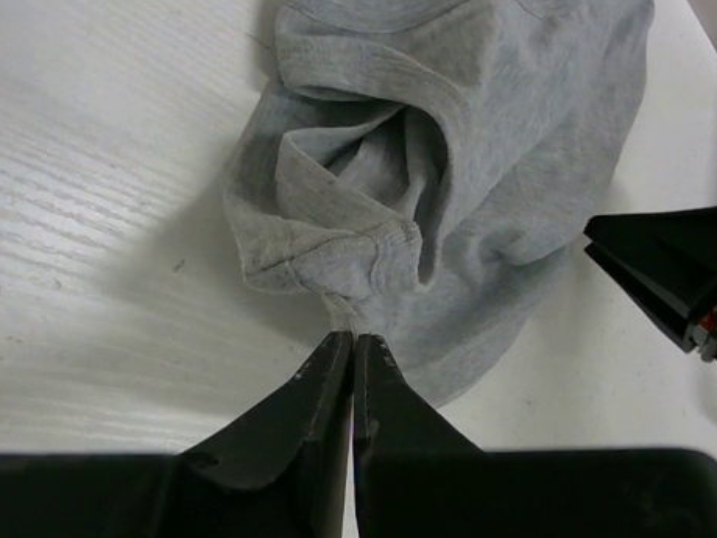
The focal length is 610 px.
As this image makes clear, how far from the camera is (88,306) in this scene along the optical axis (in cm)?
18.1

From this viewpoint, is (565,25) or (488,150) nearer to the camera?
(488,150)

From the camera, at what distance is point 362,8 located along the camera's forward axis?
0.228 meters

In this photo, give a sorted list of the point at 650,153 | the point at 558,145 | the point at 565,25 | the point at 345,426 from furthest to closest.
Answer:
the point at 650,153, the point at 558,145, the point at 565,25, the point at 345,426

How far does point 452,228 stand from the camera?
24.8 cm

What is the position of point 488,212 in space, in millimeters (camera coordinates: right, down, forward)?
(59, -25, 273)

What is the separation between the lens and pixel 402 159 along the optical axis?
0.798 feet

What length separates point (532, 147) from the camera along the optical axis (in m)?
0.287

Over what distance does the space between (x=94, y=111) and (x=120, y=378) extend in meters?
0.081

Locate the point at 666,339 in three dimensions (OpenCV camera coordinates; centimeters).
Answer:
(24.9, 5.7, 48.2)

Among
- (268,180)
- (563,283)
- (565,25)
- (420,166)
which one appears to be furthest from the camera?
(563,283)

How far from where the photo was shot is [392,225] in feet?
0.582

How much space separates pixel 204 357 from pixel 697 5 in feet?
1.800

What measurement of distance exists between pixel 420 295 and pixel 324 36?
0.112 metres

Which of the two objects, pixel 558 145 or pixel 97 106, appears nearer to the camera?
pixel 97 106

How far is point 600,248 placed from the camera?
336 millimetres

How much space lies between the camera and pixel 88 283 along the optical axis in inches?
7.15

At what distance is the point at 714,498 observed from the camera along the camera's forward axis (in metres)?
0.031

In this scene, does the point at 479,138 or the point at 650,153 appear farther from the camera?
the point at 650,153

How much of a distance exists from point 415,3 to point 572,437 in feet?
0.912

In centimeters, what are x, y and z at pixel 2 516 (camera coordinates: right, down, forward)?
(-1.9, 1.3, 3.2)

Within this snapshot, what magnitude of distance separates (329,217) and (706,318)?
22.1cm

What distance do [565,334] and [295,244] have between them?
0.248m
